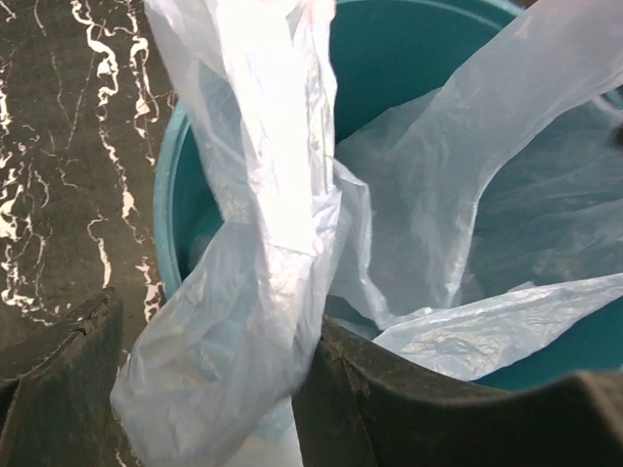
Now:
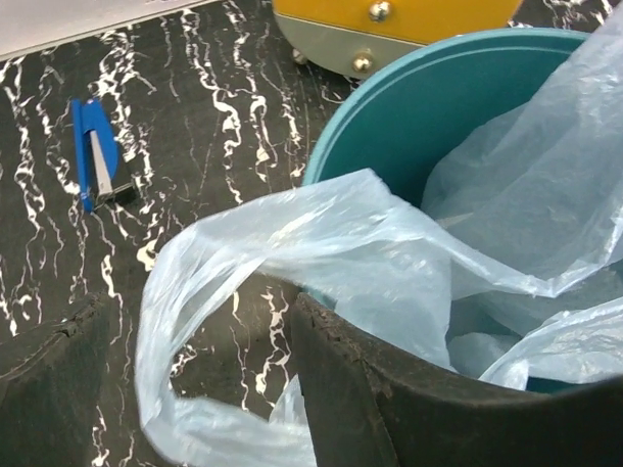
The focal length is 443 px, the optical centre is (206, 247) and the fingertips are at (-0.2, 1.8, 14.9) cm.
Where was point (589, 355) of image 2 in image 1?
[442, 357]
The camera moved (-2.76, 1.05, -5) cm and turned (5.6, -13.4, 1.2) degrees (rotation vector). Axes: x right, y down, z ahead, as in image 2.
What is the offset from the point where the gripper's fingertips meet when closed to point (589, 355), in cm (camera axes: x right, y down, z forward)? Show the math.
Match in image 1: (442, 357)
Lens distortion: small
Without the rotation = (442, 357) rotated by (-5.6, 13.4, -1.2) degrees = (612, 422)
Shift in y = 422 - 355 = 67 px
Pixels from centre = 422 - 247 = 175 px
Depth = (focal length · move down - pixels from centre · move ahead) / shift = (443 · 1.05 - 175 · (-5)) / 67 = (465.15 - (-875)) / 67 = 1340.15 / 67 = 20.0 cm
Right of the camera ≈ 17.6 cm
Down from the camera ≈ 4.9 cm
Offset = (right, down, depth) - fingertips = (17.6, 4.9, 20.0) - (-0.2, 1.8, 14.9) = (17.8, 3.1, 5.1) cm
Between the fingers? no
